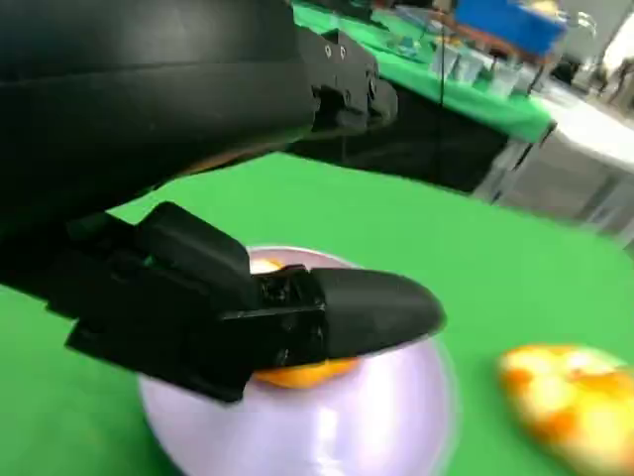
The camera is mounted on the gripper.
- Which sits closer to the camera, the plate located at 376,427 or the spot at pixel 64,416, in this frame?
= spot at pixel 64,416
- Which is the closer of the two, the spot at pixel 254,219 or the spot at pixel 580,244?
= spot at pixel 254,219
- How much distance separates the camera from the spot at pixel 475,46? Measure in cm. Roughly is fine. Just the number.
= 92
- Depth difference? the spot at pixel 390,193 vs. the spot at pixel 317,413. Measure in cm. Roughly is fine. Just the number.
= 29
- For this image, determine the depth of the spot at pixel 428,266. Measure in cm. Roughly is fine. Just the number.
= 41
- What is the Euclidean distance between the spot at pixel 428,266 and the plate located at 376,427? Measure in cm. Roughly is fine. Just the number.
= 20
